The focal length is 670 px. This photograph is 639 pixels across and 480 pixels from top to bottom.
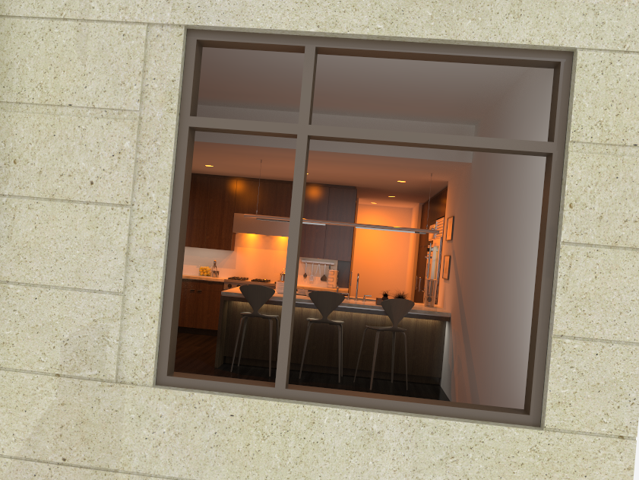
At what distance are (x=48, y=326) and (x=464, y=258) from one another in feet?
14.7

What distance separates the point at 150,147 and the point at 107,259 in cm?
73

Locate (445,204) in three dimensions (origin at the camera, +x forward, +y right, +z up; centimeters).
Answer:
(953, 178, 50)

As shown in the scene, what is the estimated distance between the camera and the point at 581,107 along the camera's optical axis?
389 cm

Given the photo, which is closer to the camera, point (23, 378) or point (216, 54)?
point (23, 378)

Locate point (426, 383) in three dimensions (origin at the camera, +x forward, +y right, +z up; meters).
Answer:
(8.22, 1.31, -1.75)

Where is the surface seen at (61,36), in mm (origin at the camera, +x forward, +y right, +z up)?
(4152, -1591, 1257)

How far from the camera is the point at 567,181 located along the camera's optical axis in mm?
3888

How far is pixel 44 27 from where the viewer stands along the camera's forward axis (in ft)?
13.7

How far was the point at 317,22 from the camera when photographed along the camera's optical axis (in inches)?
158

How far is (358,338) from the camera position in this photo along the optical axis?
26.9ft

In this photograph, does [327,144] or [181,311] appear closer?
[327,144]

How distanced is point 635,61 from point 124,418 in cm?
364

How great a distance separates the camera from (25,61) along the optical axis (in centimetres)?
417

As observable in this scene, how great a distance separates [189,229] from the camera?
11.1 meters

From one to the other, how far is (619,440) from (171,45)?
138 inches

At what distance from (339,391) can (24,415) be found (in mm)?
1947

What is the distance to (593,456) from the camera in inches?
151

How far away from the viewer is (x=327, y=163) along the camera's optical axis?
27.7ft

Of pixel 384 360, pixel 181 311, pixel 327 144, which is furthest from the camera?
pixel 181 311

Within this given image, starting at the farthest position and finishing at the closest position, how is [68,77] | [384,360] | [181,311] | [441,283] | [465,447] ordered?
[181,311] > [441,283] > [384,360] > [68,77] > [465,447]

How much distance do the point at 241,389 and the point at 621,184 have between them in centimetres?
252

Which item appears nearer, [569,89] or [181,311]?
[569,89]
